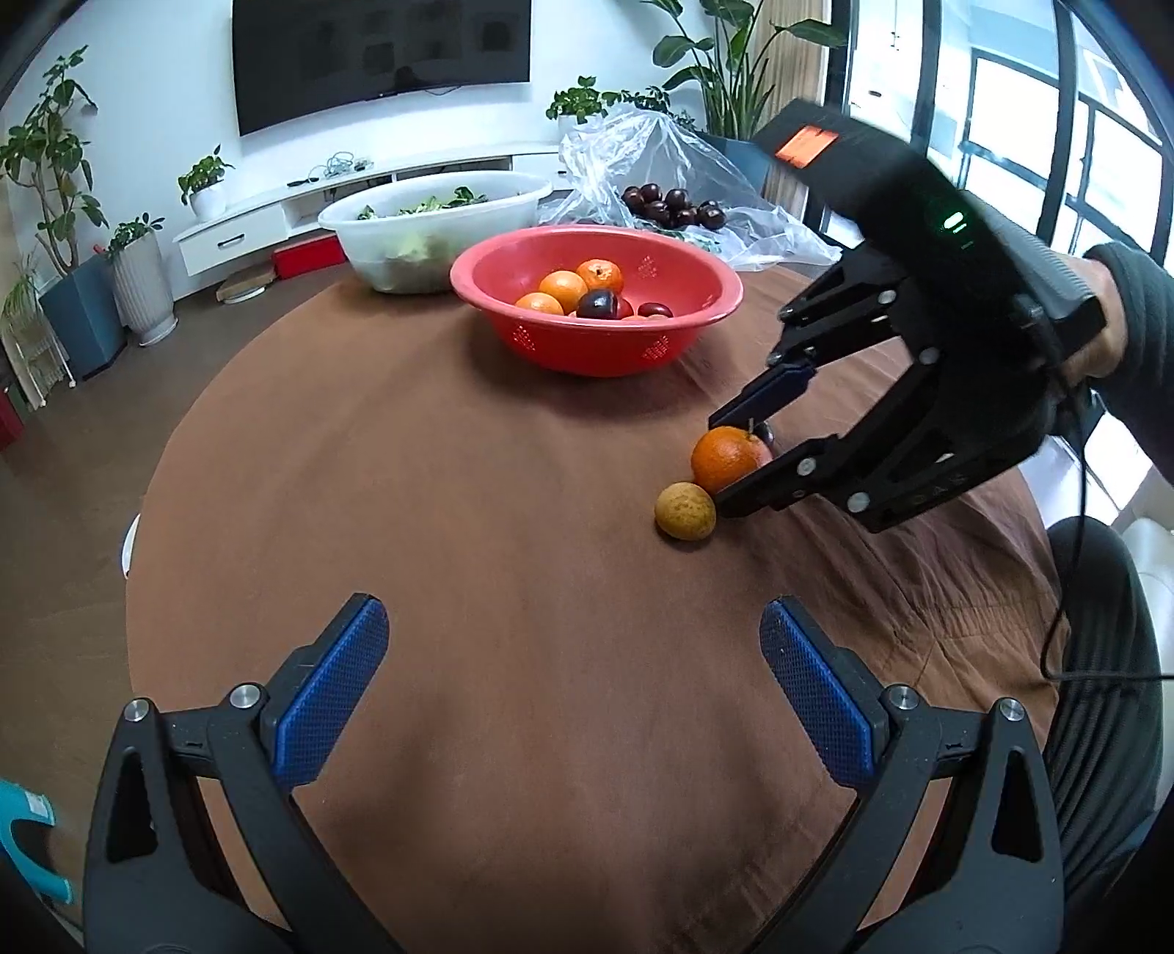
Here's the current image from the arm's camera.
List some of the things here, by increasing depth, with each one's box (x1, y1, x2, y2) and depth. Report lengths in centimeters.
- red plastic colander: [451, 225, 743, 377], 30.9 cm
- yellow-brown round fruit: [538, 270, 588, 313], 31.2 cm
- white plastic bowl: [318, 170, 552, 294], 32.9 cm
- clear plastic bag: [539, 106, 839, 271], 37.7 cm
- green leafy vegetable: [398, 186, 488, 215], 45.5 cm
- white tv cabinet: [174, 142, 568, 277], 135.2 cm
- green potted plant: [546, 76, 694, 135], 146.8 cm
- red box: [272, 235, 346, 280], 161.9 cm

